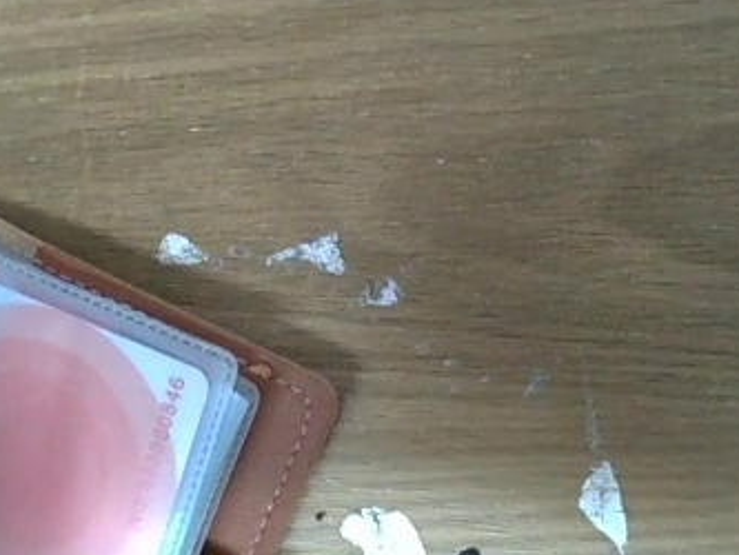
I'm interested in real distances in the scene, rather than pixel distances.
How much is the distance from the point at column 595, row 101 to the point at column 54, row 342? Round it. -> 0.09 meters
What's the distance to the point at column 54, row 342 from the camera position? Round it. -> 0.14 meters
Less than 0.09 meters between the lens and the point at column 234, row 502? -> no
